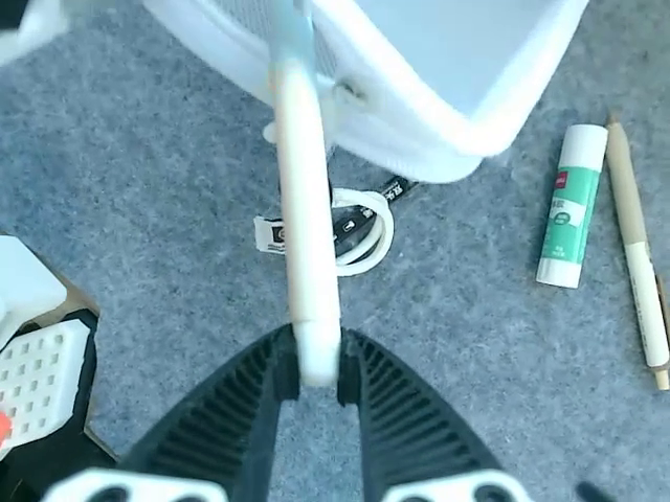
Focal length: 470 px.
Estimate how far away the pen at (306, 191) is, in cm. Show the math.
Actual size ≈ 1.2 cm
Edges: (281, 194), (328, 190)
Size in pixels = √((328 − 281)² + (194 − 190)²) = 47 px
Depth = focal length × actual size ÷ size in pixels = 470 × 1.2 ÷ 47 = 12.0 cm
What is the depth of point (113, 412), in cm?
25.0
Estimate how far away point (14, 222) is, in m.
0.253
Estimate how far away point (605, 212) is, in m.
0.249
